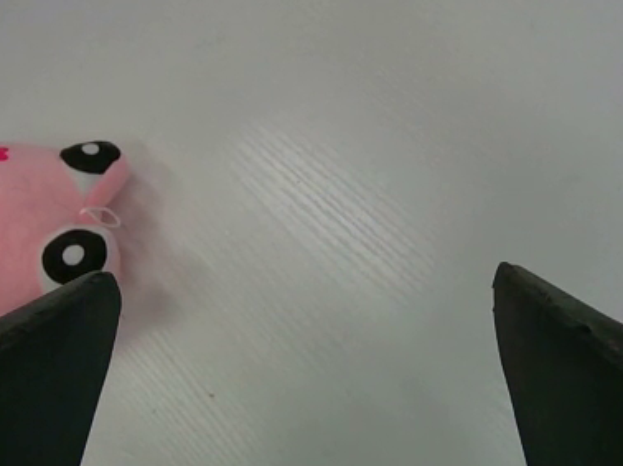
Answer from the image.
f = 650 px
Should someone who says the pink plush toy appears left of the gripper in the wrist camera view be corrected? Format: JSON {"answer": "no"}
If a perception system reported the pink plush toy's side relative to the gripper in the camera view without error, which side would it report, left or right? Format: JSON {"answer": "left"}
